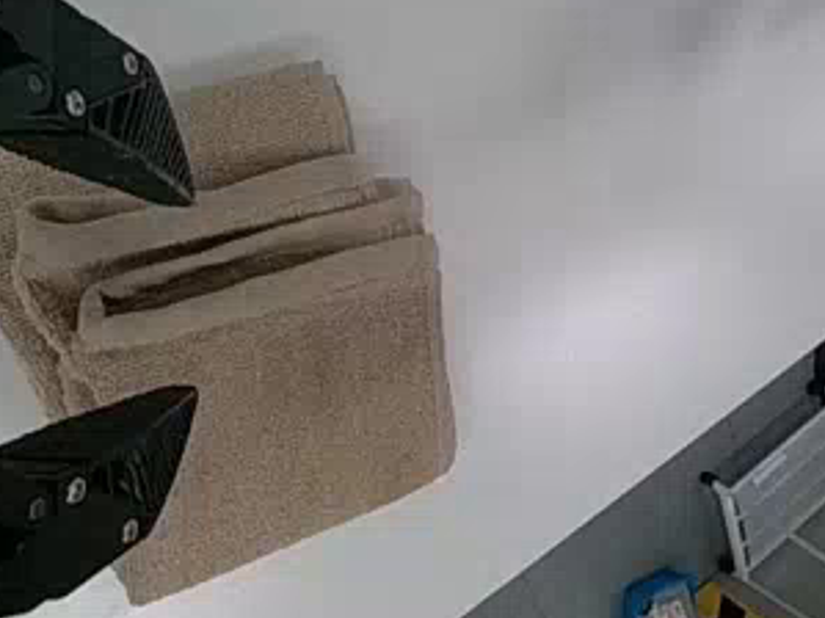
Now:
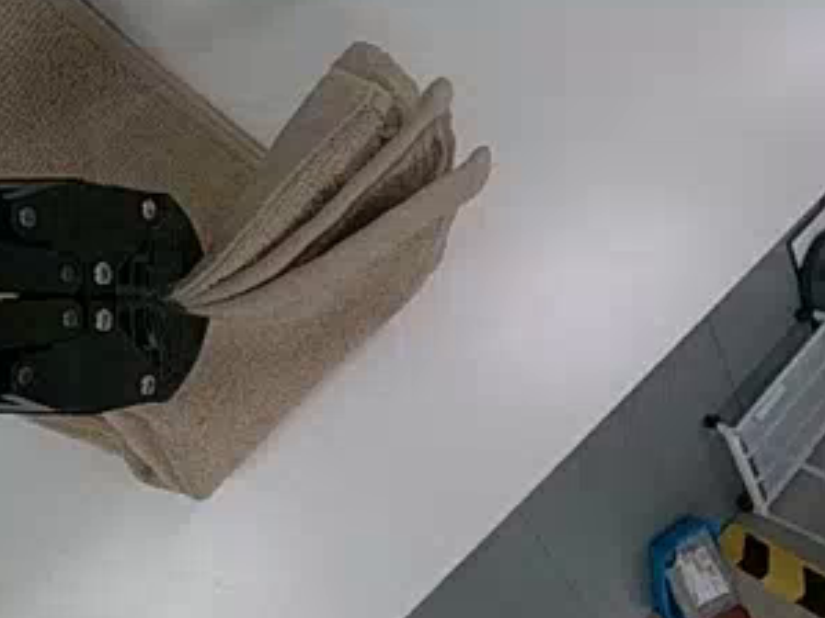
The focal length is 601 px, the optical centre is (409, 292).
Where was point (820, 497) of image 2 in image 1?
[805, 572]
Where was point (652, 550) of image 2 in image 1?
[628, 595]
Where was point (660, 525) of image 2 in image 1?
[640, 572]
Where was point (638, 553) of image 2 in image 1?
[615, 594]
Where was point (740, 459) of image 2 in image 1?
[731, 520]
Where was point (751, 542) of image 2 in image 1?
[728, 604]
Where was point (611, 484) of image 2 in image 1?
[600, 523]
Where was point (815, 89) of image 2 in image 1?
out of view
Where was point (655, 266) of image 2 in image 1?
[729, 327]
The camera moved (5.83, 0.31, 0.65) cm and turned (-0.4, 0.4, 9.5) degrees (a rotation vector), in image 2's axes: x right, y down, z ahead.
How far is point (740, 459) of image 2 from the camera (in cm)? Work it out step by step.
Same point in image 1: (731, 520)
Lens distortion: small
Corrected for the turn = (731, 520) rotated by (0.4, -0.4, -9.5) degrees = (758, 459)
Parallax in x = 758 - 740 = 18 px
Pixels from centre = 758 - 409 = 349 px
Depth = (focal length * move right - pixels from centre * move ahead) / parallax = (601 * 5.83 - 349 * 0.65) / 18 = (3503.83 - 226.85) / 18 = 3276.98 / 18 = 182.1 cm
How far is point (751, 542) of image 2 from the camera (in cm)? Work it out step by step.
Same point in image 1: (728, 604)
Lens distortion: small
Corrected for the turn = (728, 604) rotated by (0.4, -0.4, -9.5) degrees = (768, 541)
Parallax in x = 768 - 751 = 17 px
Pixels from centre = 768 - 409 = 359 px
Depth = (focal length * move right - pixels from centre * move ahead) / parallax = (601 * 5.83 - 359 * 0.65) / 17 = (3503.83 - 233.35) / 17 = 3270.48 / 17 = 192.4 cm
